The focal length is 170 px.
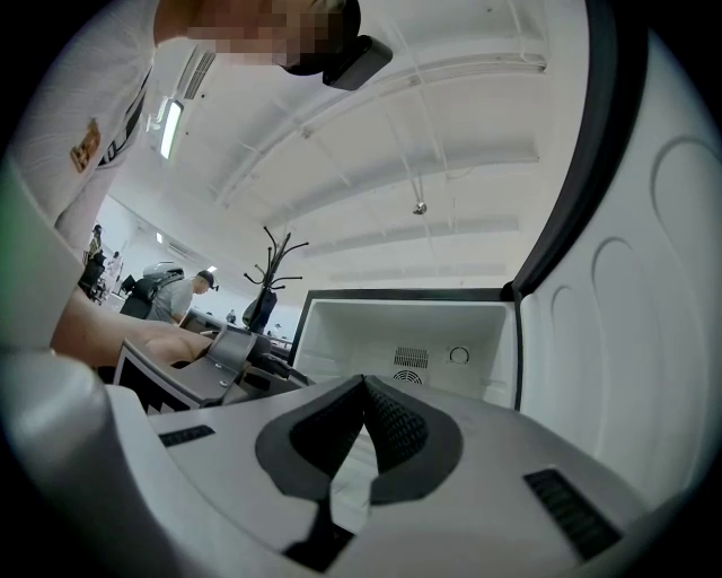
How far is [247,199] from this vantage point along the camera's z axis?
128.69 inches

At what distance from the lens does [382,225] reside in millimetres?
3655

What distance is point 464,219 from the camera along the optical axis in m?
3.050

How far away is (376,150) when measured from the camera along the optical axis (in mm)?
2320

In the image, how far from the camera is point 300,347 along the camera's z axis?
16.16 inches

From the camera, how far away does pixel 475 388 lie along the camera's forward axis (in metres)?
0.333

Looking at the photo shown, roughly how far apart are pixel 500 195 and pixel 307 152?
11.532 feet

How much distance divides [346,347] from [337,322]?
0.087 meters

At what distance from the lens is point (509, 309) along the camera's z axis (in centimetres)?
25.8

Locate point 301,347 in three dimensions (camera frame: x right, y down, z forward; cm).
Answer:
(-15.7, 15.4, 41.2)

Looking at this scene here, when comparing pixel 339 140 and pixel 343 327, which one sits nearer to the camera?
pixel 343 327

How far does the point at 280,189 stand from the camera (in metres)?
3.085

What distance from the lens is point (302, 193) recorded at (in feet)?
10.474

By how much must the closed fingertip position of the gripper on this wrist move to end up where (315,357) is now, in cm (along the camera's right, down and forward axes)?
(-12.2, 13.7, 32.8)

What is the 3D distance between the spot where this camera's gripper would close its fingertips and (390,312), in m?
0.295

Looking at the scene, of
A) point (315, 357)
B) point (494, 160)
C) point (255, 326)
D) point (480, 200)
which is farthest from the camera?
point (480, 200)

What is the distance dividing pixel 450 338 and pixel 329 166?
329.6 centimetres

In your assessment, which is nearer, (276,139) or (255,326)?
(255,326)

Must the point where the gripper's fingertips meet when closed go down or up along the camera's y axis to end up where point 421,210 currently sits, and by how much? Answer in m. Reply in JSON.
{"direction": "up", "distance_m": 1.193}

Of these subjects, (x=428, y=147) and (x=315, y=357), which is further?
(x=428, y=147)

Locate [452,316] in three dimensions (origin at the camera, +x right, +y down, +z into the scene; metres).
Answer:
(0.190, 0.062, 0.332)

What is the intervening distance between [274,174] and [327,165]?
111.9 cm

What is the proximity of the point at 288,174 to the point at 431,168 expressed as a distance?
8.591ft

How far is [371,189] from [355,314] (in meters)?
3.150

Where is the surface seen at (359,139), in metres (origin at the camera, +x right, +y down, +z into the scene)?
(-0.054, -2.329, 2.193)

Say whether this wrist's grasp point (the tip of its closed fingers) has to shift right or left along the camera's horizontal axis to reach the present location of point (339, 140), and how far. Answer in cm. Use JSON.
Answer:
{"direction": "left", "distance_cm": 37.6}

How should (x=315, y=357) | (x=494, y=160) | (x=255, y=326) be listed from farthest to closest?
(x=494, y=160) > (x=255, y=326) > (x=315, y=357)
